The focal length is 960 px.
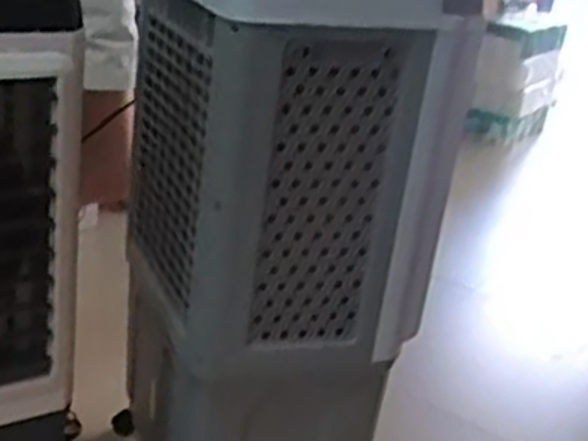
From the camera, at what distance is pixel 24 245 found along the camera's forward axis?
110.4 cm

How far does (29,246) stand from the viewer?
1.102m

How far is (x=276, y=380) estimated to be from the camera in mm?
1263

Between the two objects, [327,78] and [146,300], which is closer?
[327,78]

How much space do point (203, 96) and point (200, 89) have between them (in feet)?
0.037

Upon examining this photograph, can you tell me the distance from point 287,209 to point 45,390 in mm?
363

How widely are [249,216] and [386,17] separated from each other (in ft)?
0.936

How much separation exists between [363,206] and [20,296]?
436 millimetres

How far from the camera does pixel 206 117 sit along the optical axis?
1170mm

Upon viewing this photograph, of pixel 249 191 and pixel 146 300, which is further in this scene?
pixel 146 300

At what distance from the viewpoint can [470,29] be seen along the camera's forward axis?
46.38 inches

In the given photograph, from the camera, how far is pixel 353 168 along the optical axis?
118.6 centimetres

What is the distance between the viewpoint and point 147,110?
1.413m

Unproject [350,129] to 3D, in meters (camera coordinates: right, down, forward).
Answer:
(0.065, -0.106, 1.161)

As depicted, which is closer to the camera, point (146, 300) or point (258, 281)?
point (258, 281)

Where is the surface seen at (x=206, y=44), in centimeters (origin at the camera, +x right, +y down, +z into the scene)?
(-10.5, -20.7, 115.2)

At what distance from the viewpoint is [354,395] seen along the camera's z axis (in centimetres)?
132.1

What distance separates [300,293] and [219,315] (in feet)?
0.358

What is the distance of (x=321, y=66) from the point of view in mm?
1104

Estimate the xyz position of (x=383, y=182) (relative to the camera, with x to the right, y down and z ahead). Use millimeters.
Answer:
(110, -46, 1215)

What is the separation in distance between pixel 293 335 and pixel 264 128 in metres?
0.289
